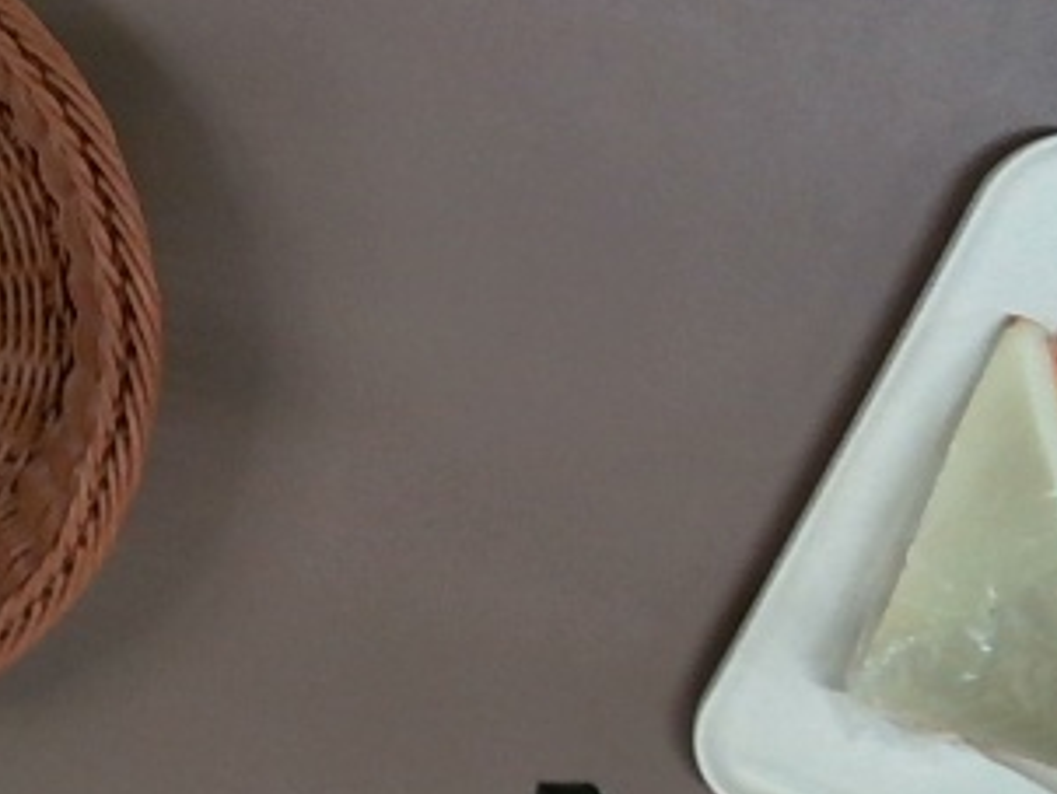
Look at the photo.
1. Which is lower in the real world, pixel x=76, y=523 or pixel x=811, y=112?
pixel x=811, y=112
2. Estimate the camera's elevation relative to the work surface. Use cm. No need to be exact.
45
